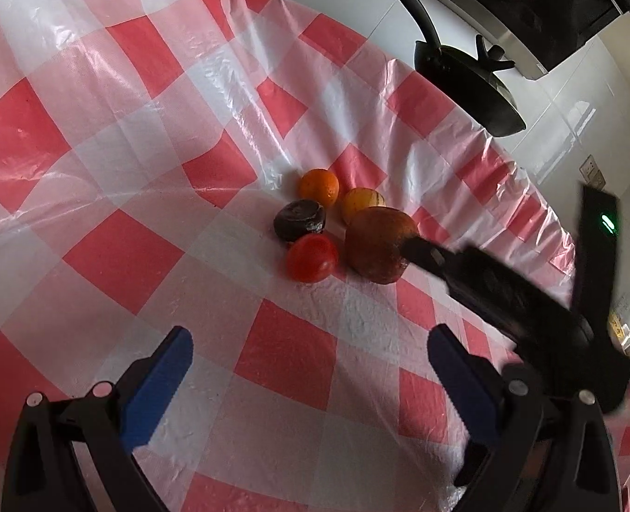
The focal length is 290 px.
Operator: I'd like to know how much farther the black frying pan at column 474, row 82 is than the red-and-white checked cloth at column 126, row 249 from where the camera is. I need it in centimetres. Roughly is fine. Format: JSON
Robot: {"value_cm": 24}
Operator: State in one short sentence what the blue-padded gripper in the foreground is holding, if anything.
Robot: The gripper's jaws are open and hold nothing.
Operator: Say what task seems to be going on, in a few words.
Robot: Handling small fruits or vegetables
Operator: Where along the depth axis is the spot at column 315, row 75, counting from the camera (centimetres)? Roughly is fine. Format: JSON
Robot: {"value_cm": 25}
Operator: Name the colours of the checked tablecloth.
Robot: Red and white
